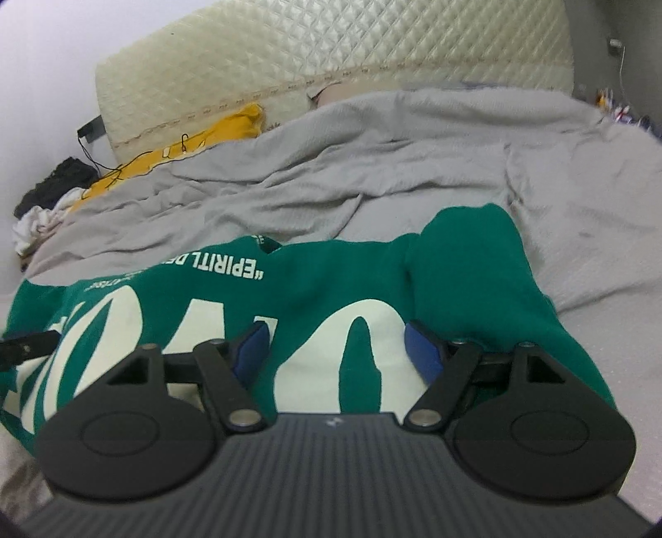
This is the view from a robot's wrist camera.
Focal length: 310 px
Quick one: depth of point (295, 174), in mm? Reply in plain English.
The camera is separated from point (295, 174) by 513 millimetres.
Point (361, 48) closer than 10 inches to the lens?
No
